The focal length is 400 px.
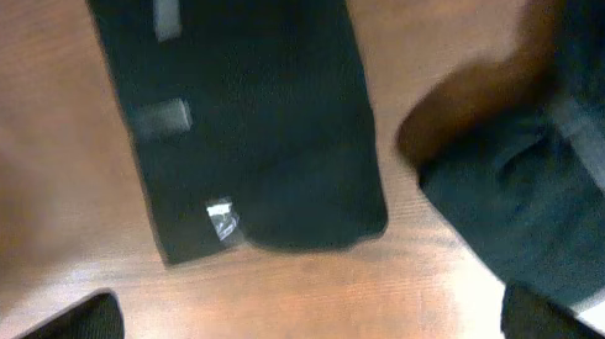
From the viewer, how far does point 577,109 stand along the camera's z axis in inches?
7.19

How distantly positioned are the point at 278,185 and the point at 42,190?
19.9 centimetres

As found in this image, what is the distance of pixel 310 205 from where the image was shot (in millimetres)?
200

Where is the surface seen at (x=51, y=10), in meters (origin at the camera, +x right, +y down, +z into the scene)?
(-0.157, -0.100, 0.244)

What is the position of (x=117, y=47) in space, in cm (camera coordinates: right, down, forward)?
(-9.9, -6.5, 21.0)

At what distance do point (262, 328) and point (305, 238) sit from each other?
0.398 ft

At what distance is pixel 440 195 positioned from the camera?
21.5 cm

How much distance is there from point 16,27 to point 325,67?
0.676ft

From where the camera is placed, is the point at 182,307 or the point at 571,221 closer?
the point at 571,221

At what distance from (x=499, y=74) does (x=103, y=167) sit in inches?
10.03

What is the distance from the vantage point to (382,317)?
0.274 metres

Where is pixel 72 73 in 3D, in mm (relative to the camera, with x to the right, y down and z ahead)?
(-150, -63, 255)

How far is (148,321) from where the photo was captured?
310 mm

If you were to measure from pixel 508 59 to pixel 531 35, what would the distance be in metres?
0.016

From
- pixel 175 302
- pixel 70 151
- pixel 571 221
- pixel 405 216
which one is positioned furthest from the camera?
pixel 175 302

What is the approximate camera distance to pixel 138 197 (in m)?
0.277

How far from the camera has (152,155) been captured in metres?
0.219

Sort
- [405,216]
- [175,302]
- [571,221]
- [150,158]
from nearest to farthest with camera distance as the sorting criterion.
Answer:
[571,221] < [150,158] < [405,216] < [175,302]

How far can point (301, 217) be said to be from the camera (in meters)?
0.202

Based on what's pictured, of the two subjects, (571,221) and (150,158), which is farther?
(150,158)

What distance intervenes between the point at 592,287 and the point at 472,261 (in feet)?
0.201

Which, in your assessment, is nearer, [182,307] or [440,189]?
[440,189]

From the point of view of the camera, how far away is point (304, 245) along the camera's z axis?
0.214 metres
